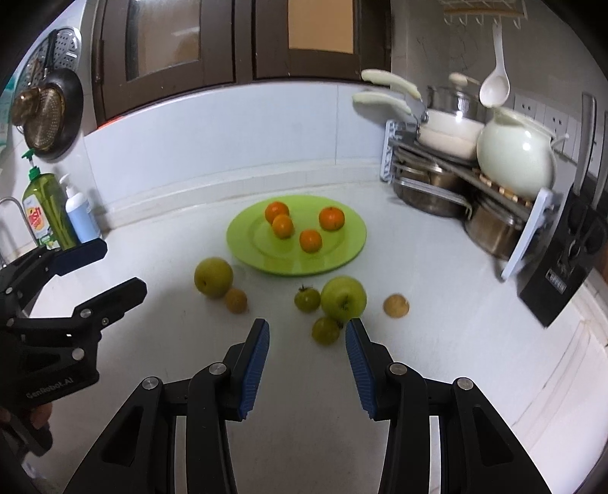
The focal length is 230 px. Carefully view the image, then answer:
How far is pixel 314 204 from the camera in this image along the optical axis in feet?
1.419

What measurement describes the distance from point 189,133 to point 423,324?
20.74 inches

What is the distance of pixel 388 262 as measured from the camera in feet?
1.084

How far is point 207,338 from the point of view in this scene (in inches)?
9.23

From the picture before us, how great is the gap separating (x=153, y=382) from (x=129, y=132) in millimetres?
524

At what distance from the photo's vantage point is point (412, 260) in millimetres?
332

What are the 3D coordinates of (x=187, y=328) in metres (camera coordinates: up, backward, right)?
(-0.078, -0.243, -0.141)

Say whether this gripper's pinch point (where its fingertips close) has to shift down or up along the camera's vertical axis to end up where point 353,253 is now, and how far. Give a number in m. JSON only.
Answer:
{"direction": "up", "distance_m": 0.047}

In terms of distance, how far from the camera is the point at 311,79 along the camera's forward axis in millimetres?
432

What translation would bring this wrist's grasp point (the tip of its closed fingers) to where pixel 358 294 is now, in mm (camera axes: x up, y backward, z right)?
(4, -101, 50)

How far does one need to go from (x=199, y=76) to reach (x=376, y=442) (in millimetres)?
672

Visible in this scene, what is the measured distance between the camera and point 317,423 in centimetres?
16.8

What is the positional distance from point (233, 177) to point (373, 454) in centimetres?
53.0

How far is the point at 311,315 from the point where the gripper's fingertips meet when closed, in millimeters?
134

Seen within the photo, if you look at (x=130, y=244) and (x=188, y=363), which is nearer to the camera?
(x=188, y=363)

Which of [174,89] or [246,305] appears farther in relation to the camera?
[174,89]

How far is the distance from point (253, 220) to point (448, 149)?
39.1 centimetres

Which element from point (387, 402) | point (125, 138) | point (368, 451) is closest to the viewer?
point (387, 402)

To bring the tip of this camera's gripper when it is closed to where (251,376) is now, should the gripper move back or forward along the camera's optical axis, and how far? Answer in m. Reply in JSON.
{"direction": "back", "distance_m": 0.052}

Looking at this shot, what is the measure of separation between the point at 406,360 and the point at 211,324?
0.218 m

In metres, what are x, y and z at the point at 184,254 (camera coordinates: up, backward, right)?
(0.011, -0.347, -0.202)

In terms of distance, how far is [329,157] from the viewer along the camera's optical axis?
20.26 inches

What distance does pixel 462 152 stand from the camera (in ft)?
1.110

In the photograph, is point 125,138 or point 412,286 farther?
point 125,138

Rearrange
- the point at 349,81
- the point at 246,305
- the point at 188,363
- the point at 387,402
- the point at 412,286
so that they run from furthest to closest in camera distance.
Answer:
1. the point at 349,81
2. the point at 412,286
3. the point at 246,305
4. the point at 188,363
5. the point at 387,402

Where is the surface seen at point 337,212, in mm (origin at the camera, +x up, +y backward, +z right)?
(77, -364, 48)

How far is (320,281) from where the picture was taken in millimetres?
303
